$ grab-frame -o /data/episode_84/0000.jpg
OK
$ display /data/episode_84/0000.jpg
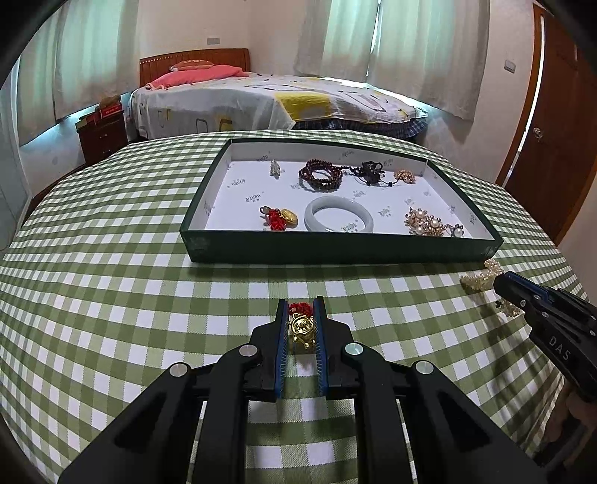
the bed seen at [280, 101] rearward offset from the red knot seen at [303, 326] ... 381mm
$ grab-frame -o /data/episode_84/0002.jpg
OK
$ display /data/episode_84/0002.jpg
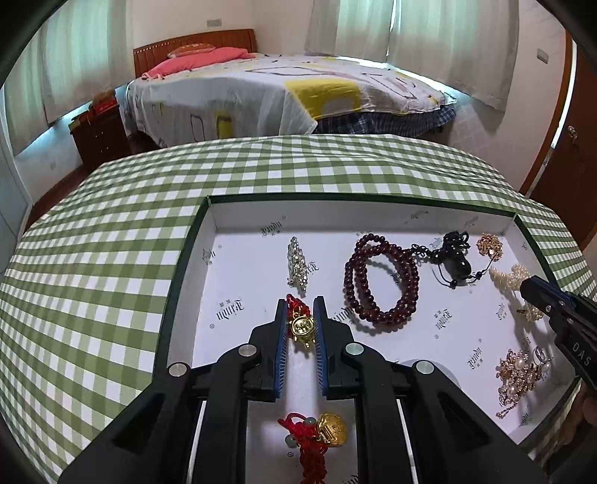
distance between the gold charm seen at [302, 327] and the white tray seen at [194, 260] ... 81mm
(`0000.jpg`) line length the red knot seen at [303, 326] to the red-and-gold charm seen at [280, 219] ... 114mm
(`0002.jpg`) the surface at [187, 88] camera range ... 544mm
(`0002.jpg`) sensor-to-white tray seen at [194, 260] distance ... 139mm
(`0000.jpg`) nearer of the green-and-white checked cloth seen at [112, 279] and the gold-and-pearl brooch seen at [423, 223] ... the green-and-white checked cloth
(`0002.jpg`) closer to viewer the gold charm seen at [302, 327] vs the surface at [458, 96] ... the gold charm seen at [302, 327]
